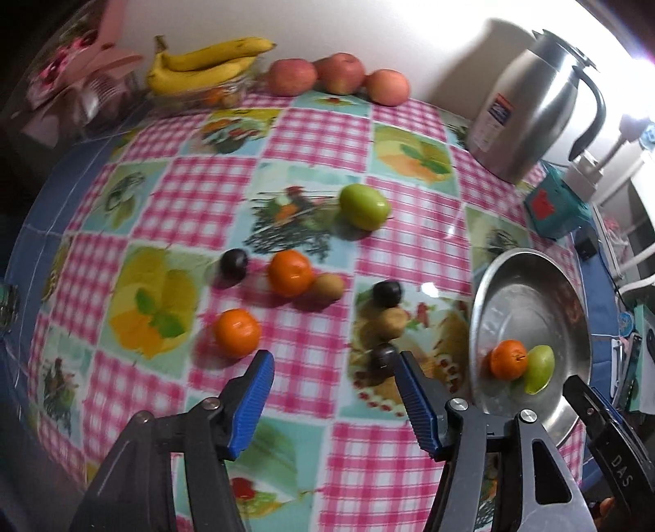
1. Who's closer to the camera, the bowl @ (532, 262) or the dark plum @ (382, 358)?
The dark plum is closer.
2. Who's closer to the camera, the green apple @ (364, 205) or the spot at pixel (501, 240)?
The green apple @ (364, 205) is closer.
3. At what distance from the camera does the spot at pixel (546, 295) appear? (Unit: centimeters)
Close to 23 cm.
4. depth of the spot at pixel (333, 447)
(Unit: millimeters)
The depth is 166 mm.
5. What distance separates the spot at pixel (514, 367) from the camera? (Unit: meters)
Estimated at 0.17 m.
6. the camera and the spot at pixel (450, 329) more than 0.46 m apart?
no
